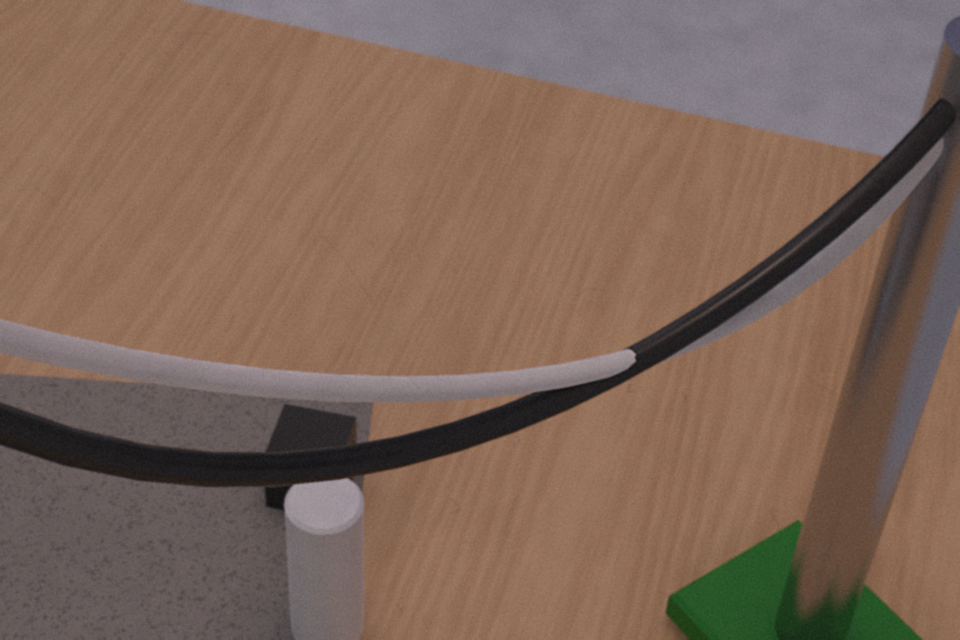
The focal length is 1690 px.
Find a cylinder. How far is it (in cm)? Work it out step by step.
Position in the image: (325, 560)
Edge pixels: (287, 559), (363, 559)
Apparent size = 363 - 287 = 76 px
Physical size ~ 2.6 cm
Depth = focal length * physical size / apparent size = 1690 * 2.6 / 76 = 57.8 cm
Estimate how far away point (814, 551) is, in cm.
57.2
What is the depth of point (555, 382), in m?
0.404
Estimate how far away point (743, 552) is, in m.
0.642
